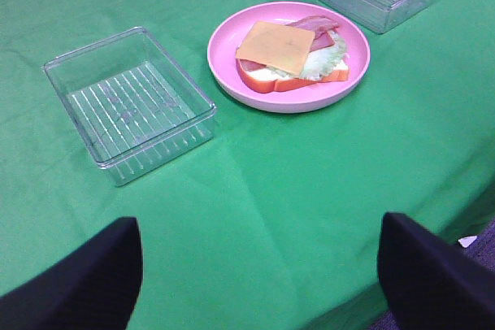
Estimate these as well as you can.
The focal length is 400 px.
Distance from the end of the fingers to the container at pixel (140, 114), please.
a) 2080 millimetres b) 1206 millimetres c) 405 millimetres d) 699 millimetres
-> c
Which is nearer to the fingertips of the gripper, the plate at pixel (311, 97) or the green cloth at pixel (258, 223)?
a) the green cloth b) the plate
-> a
